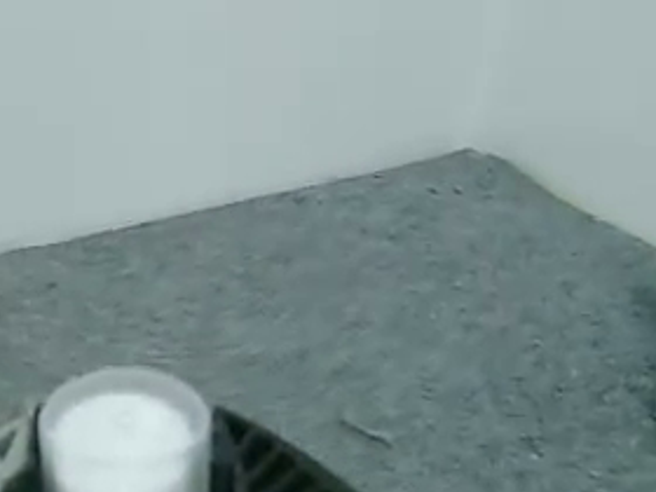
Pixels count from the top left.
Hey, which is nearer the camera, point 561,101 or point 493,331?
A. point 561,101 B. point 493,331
B.
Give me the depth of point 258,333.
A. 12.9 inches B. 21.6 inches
B.
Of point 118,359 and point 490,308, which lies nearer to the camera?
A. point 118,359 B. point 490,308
A.
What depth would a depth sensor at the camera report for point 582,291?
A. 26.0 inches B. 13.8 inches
A.
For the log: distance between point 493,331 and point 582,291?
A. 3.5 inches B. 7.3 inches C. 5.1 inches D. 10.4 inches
A.
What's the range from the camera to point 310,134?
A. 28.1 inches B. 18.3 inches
A.
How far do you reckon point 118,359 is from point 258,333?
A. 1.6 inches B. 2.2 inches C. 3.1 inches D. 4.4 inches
C.
